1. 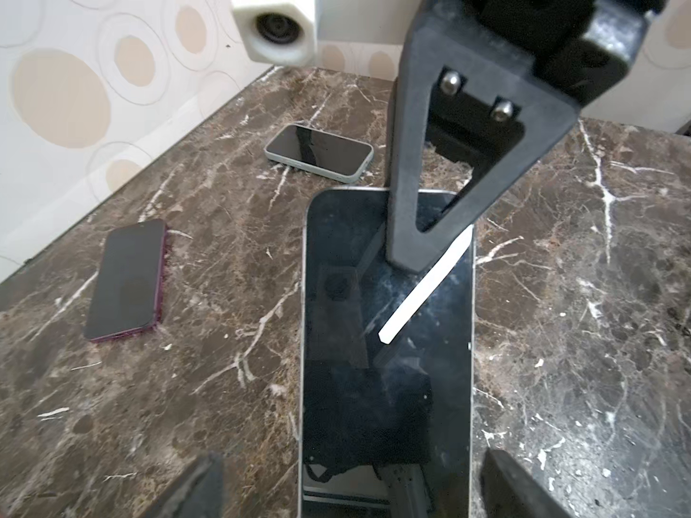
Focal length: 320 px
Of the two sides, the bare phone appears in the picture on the left.
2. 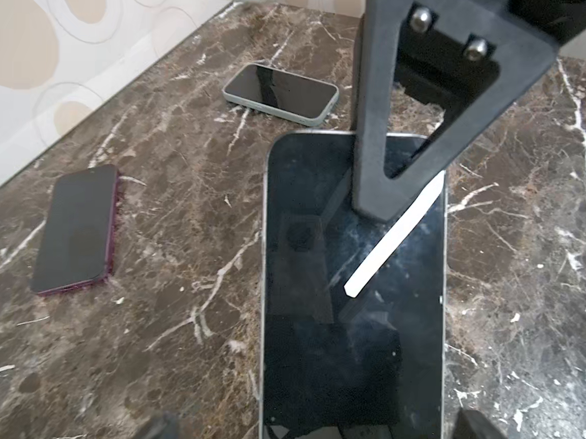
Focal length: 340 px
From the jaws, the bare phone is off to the left as seen in the photo.
